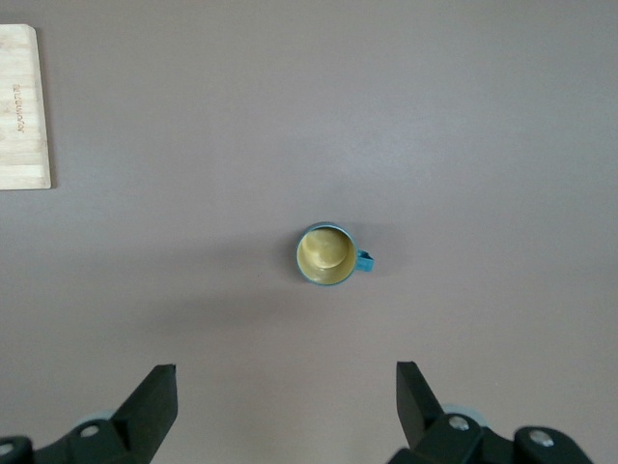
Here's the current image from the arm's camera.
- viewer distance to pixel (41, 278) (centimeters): 59.1
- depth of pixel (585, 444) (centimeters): 60.8
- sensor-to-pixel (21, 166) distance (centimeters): 55.9
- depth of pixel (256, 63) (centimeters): 55.1
